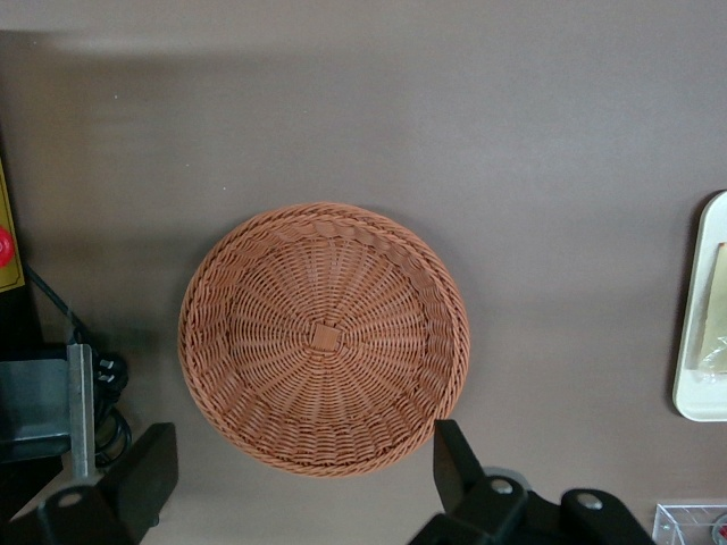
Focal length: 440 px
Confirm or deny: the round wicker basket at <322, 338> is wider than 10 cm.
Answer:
Yes
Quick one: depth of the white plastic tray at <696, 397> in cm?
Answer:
Approximately 50.4 cm
